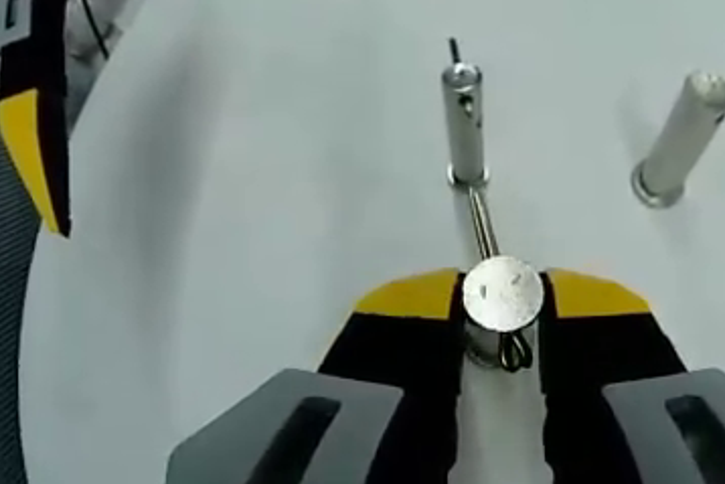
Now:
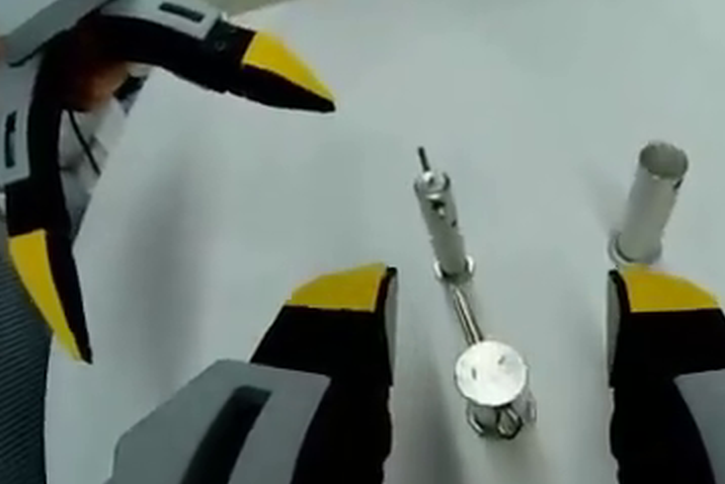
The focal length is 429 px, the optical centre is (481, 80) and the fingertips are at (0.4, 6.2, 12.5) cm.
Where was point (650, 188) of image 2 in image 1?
[690, 117]
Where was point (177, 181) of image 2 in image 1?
[188, 65]
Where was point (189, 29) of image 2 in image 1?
out of view
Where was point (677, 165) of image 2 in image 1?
[723, 96]
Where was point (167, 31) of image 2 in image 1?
out of view
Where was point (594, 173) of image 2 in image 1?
[626, 97]
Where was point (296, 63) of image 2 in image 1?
out of view
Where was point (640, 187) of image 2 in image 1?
[679, 115]
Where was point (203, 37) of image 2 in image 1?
out of view
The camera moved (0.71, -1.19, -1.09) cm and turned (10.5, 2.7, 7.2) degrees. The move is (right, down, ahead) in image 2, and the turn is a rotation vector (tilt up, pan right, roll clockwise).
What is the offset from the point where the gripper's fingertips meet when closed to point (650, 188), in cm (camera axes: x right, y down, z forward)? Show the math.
In image 1: (690, 117)
Lens distortion: too large to triangulate
Depth by eye ≈ 15.0 cm
Right of the camera ≈ 6.4 cm
Down from the camera ≈ 4.1 cm
Offset = (right, down, depth) - fingertips = (6.4, 4.1, 15.0) - (0.4, 6.2, 12.5) = (6.0, -2.1, 2.5) cm
Between the fingers? no
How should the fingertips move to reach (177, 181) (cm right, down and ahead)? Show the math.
In image 1: (188, 65)
Lens distortion: too large to triangulate
Depth by eye ≈ 24.1 cm
Right of the camera ≈ -21.5 cm
Down from the camera ≈ 7.1 cm
Offset = (right, down, depth) - fingertips = (-21.5, 7.1, 24.1) - (0.4, 6.2, 12.5) = (-21.9, 0.9, 11.6) cm
Between the fingers? no
